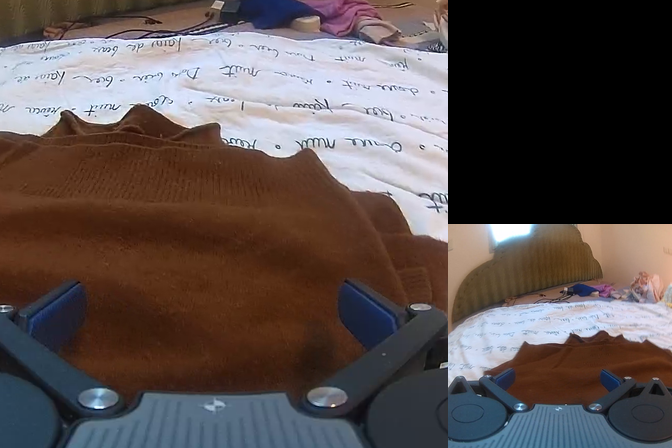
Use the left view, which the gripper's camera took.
**Question:** Where along the depth axis is the blue garment located at (272, 8), counting from the camera?
**Answer:** 83.2 centimeters

**Question:** Tell me the distance from the viewpoint to the brown knitted sweater located at (137, 229).
**Answer:** 22.2 centimeters

**Question:** For this image, determine the depth of the spot at pixel (259, 239).
**Answer:** 21.5 centimeters

**Question:** Give me the range from the camera to the spot at pixel (34, 270).
**Answer:** 20.2 centimeters

